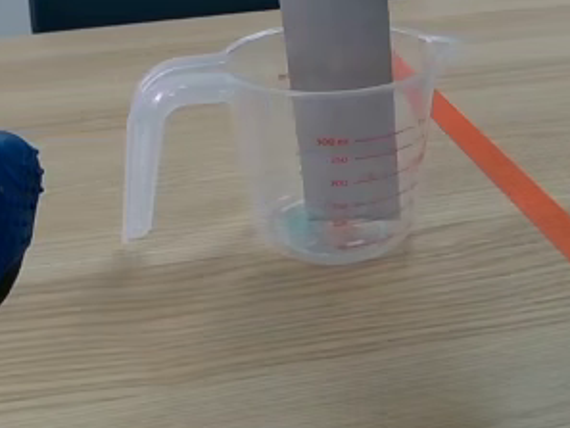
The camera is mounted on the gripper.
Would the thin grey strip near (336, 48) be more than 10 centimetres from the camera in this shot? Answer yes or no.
yes
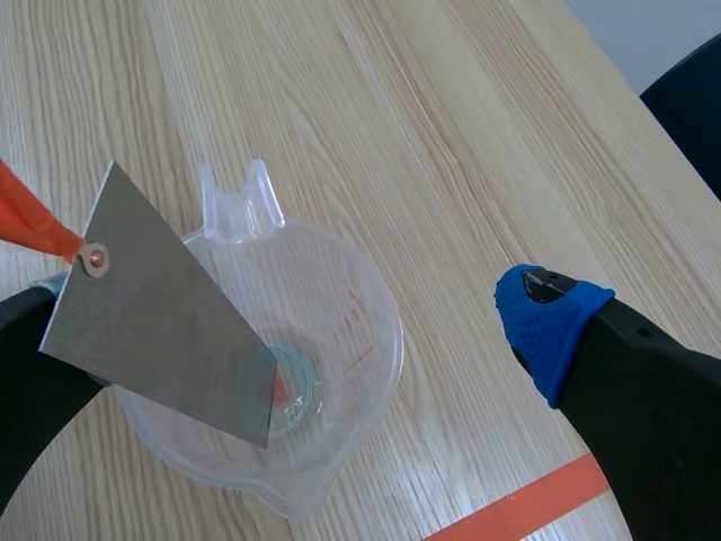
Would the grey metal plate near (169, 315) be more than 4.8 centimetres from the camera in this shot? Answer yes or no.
yes
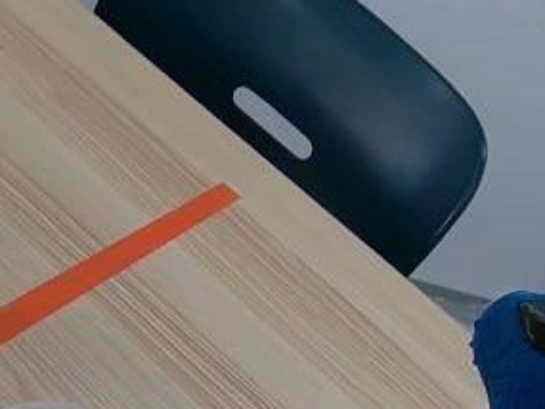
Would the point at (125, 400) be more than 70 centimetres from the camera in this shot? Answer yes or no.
no
